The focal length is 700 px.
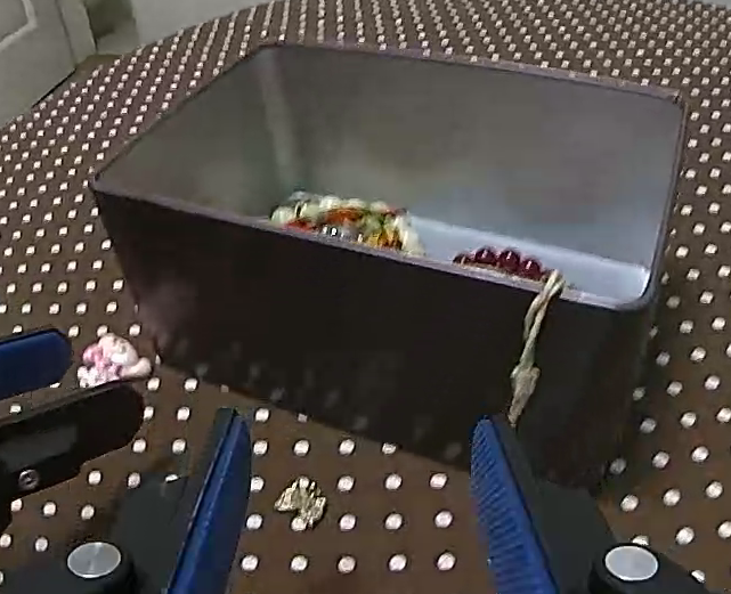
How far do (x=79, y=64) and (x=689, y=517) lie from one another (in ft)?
8.080

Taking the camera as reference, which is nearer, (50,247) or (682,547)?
(682,547)

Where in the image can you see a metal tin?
[395, 243]

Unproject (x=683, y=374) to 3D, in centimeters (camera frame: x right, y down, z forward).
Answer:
(9.3, 2.3, 19.0)

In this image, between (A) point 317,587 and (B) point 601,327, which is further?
(A) point 317,587

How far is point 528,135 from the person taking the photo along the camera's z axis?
0.208m

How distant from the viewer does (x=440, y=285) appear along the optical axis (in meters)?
0.137

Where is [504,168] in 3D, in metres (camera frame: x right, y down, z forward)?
(0.044, -0.041, 0.220)

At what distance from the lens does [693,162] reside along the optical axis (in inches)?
10.53

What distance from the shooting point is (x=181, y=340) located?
0.199m

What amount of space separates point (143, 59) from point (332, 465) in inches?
12.33

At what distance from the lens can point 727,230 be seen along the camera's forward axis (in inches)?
9.23

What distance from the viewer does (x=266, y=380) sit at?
19.0cm

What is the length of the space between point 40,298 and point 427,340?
16.3 centimetres

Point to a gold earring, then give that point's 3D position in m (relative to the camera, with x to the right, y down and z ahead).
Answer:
[300, 499], at (-0.016, 0.052, 0.174)

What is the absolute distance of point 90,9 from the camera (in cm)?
218.6

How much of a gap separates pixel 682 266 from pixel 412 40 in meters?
0.218

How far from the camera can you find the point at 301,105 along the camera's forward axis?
0.784ft

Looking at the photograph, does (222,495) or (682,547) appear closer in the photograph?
(222,495)
